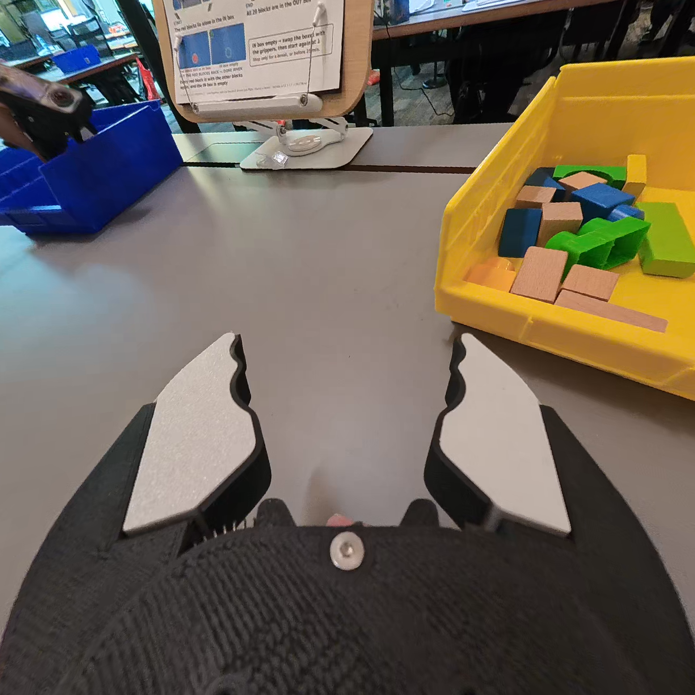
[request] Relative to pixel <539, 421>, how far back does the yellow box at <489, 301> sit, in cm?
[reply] 11.6cm behind.
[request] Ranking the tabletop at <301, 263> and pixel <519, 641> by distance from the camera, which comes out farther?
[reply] I'd go with the tabletop at <301, 263>.
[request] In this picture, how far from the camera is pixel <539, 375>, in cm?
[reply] Maybe 21.2cm.
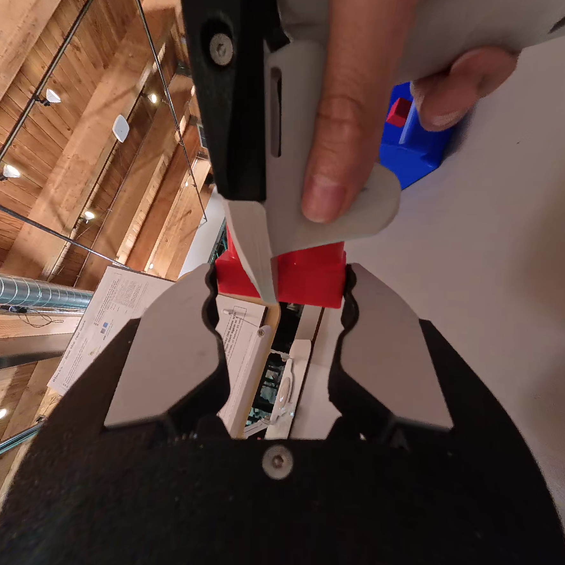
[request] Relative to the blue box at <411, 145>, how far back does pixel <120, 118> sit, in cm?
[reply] 286.0cm behind.
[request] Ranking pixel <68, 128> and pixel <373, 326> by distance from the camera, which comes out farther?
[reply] I'd go with pixel <68, 128>.
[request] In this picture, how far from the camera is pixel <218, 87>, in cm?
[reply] Maybe 6.3cm.
